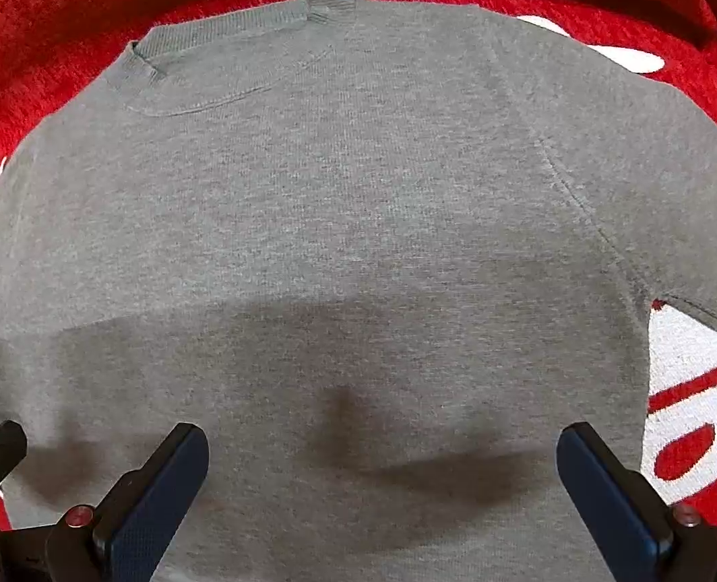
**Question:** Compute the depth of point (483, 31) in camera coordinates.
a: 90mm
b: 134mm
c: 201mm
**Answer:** c: 201mm

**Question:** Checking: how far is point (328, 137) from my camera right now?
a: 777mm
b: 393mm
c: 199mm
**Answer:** c: 199mm

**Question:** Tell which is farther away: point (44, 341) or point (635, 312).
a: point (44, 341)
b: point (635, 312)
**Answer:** a: point (44, 341)

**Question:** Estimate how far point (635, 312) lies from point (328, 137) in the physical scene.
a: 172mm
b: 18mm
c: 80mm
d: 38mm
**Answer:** a: 172mm

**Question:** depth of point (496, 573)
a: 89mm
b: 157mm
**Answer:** b: 157mm

